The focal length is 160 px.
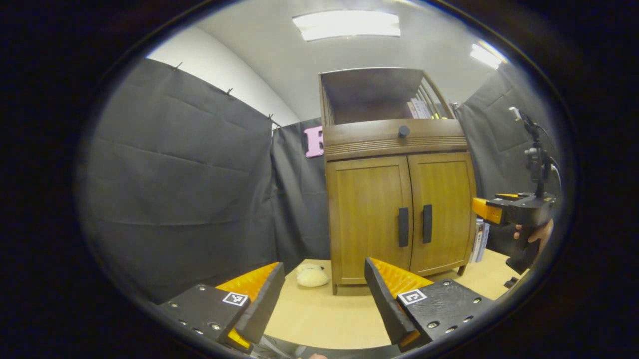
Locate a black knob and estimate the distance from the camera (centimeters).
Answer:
(404, 130), 47.0 centimeters

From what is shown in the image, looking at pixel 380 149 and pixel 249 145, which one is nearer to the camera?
pixel 380 149

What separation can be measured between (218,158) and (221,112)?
389 mm

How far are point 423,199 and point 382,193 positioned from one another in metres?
0.144

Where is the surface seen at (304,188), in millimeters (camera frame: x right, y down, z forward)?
(-113, 55, 1226)

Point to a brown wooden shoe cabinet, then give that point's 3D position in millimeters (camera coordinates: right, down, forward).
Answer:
[394,150], at (257, -123, 495)

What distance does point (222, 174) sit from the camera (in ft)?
2.873

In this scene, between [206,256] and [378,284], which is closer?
[378,284]

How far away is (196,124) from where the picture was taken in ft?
2.288

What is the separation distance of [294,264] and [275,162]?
0.995 m

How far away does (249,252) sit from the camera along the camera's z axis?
93.0 cm

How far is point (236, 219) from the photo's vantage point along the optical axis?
3.021ft

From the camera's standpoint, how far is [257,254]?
3.240 feet

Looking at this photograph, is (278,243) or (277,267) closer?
(277,267)

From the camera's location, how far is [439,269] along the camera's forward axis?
0.355 meters

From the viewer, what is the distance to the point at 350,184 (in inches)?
20.29

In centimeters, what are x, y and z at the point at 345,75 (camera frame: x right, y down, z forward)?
(14.8, -68.4, 70.3)

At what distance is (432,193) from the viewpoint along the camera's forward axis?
0.427 metres

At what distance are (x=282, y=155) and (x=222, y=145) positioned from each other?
528 mm

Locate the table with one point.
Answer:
(319,318)
